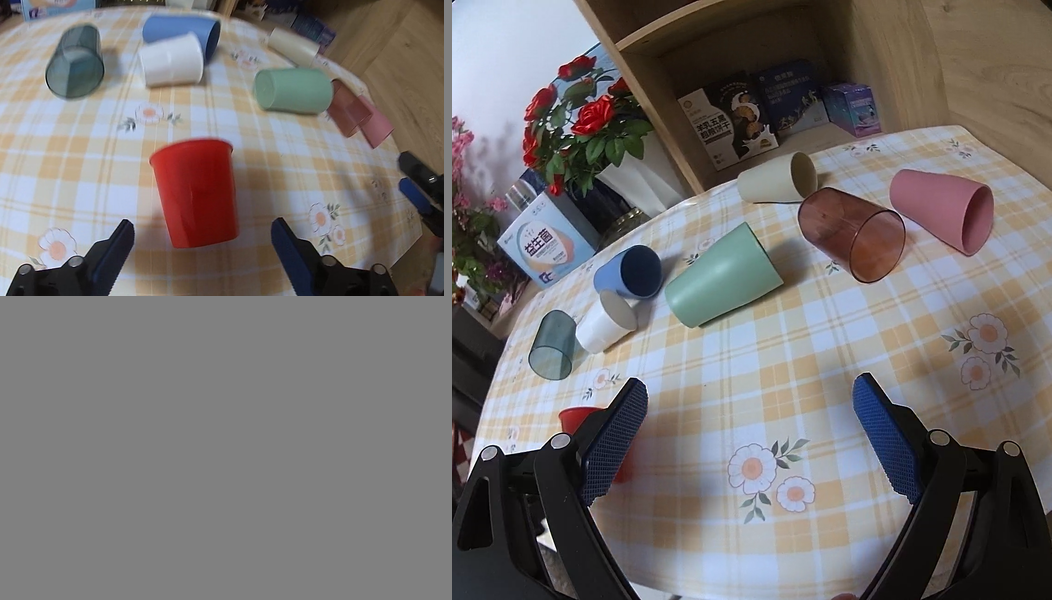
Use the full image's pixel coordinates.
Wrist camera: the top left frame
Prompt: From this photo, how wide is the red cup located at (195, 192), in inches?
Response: 2.1 in

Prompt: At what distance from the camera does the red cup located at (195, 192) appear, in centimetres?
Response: 12.4 cm

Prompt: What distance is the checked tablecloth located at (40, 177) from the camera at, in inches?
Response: 5.7 in

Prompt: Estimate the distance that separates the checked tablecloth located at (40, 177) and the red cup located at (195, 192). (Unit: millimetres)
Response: 151 mm

